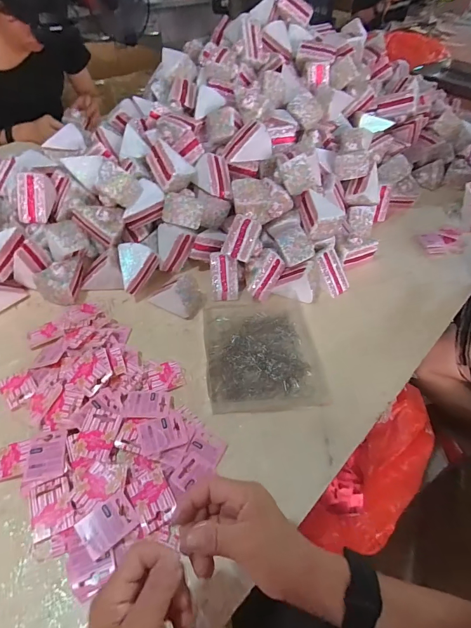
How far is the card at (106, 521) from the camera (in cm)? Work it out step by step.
Edges: (82, 544), (131, 504)
Actual size ≈ 7.4 cm
Size in the image = sqrt((131 - 82)^2 + (544 - 504)^2) = 63 px
Focal length ≈ 360 px
Distance from the camera = focal length * actual size / size in the image = 360 * 7.4 / 63 = 42.3 cm
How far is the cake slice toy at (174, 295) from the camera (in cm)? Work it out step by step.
Edges: (154, 306), (194, 278)
Actual size ≈ 8.6 cm
Size in the image = sqrt((194 - 154)^2 + (306 - 278)^2) = 49 px
Distance from the camera = focal length * actual size / size in the image = 360 * 8.6 / 49 = 63.2 cm
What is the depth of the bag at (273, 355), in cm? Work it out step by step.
Edges: (206, 369), (322, 369)
Actual size ≈ 19.3 cm
Size in the image = 322 - 206 = 116 px
Distance from the camera = focal length * actual size / size in the image = 360 * 19.3 / 116 = 59.9 cm
